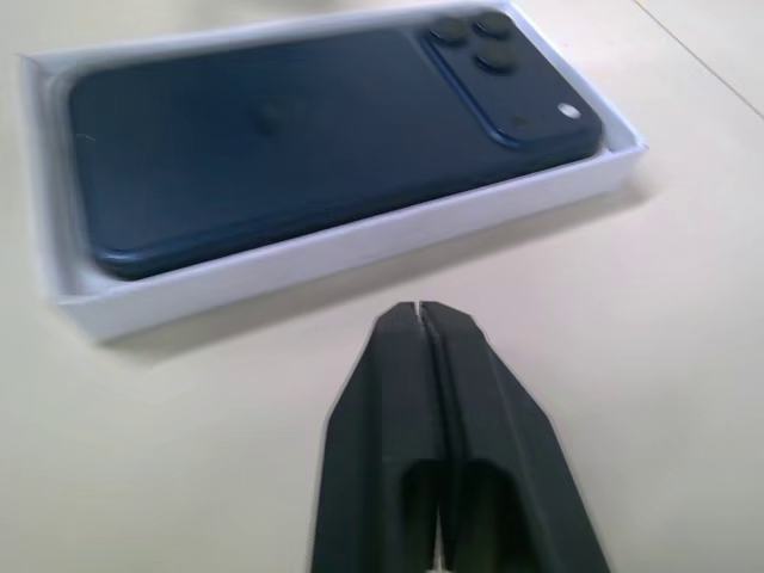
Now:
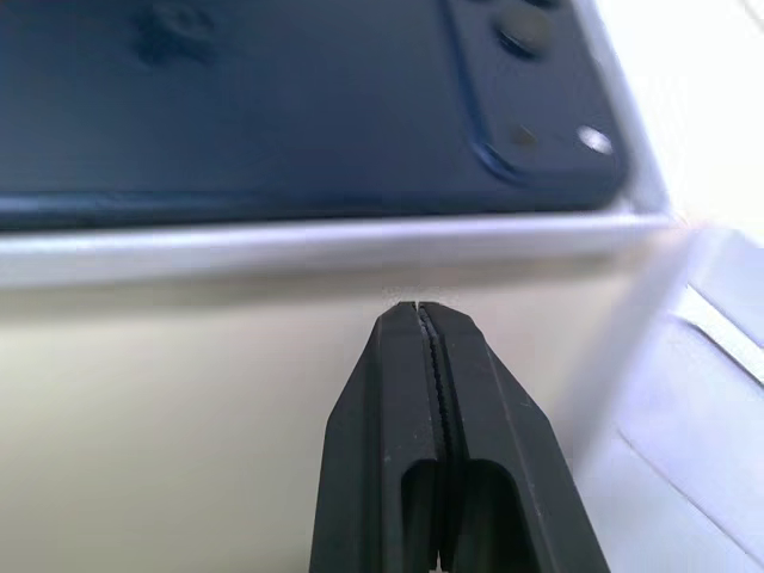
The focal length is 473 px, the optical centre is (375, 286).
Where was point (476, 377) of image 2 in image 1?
on the gripper
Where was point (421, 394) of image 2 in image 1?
on the gripper
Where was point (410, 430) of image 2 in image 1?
on the gripper
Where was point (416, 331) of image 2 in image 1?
on the gripper
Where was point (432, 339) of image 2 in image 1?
on the gripper
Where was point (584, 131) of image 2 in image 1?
moved
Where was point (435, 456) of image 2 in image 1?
on the gripper
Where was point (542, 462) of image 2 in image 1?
on the gripper
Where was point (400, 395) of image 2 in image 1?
on the gripper
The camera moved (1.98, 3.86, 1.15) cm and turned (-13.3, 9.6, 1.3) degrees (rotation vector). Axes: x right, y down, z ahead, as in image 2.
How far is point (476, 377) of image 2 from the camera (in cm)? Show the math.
Match in image 1: it moves with the camera, so can't triangulate
Depth by eye: about 6.8 cm
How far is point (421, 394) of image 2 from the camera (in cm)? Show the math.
Match in image 1: it moves with the camera, so can't triangulate
Depth by eye: about 6.5 cm
